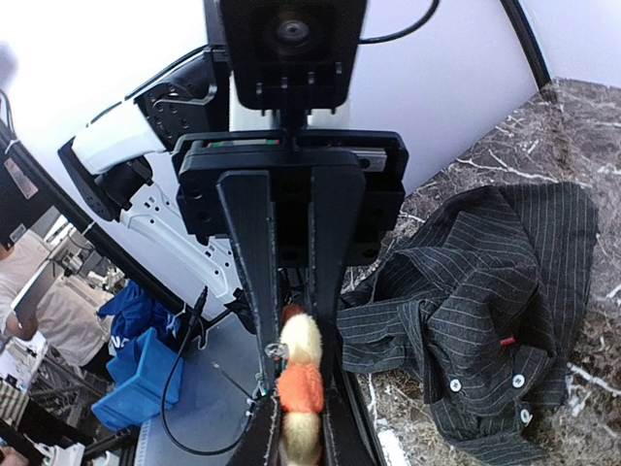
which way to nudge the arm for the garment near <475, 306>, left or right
right

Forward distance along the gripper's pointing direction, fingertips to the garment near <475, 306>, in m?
0.124 m

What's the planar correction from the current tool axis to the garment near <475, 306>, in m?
right by 0.136 m, down by 0.065 m

